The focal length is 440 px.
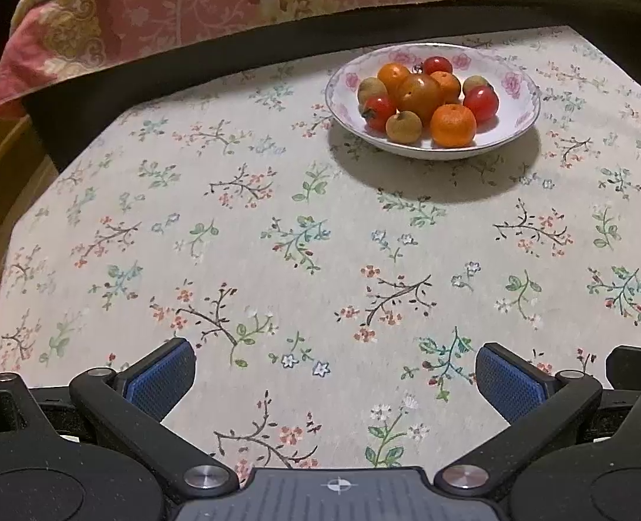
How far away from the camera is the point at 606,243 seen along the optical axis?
246 mm

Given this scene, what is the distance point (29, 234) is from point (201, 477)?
0.40 metres

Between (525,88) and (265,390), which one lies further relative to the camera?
(525,88)

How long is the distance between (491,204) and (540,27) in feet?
1.07

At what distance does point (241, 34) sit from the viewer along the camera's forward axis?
41.8cm

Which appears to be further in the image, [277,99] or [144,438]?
[277,99]

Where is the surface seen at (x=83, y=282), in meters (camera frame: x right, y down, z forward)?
(-0.170, 0.017, 0.282)

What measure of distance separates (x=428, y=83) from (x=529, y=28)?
0.25 metres

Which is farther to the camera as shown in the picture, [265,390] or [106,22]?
[106,22]

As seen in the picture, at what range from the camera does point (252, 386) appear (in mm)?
223

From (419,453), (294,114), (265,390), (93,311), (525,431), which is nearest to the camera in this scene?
(525,431)

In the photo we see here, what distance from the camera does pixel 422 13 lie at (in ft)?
1.37

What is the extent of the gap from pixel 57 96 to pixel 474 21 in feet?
1.61

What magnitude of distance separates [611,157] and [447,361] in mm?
233

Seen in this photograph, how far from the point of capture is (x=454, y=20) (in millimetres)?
426

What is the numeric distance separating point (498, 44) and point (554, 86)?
3.85 inches

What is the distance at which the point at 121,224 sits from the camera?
31.5cm

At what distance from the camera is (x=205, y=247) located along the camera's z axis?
11.46 inches

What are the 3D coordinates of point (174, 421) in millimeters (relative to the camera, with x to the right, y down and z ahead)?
(-77, 85, 212)

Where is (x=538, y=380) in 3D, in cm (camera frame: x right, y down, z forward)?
(5.2, 2.9, 9.4)

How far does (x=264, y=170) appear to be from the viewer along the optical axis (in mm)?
333

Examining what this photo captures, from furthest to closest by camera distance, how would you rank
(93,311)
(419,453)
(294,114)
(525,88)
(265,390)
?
(294,114) > (525,88) > (93,311) > (265,390) > (419,453)

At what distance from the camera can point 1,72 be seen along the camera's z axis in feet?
1.21
